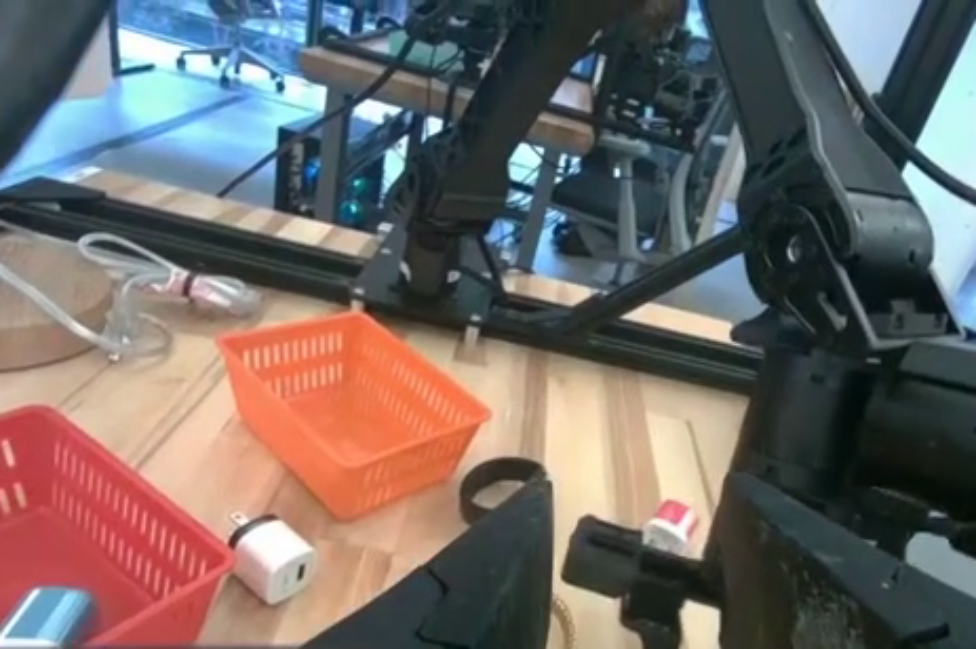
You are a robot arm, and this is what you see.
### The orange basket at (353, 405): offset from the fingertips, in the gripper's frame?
Move 7.1 in to the left, 5.2 in down and 14.7 in forward.

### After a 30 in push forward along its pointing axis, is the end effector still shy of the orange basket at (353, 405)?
no

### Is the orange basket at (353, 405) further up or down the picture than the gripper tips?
The orange basket at (353, 405) is further up in the picture.

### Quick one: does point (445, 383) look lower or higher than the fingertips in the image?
Point (445, 383) is higher in the image.

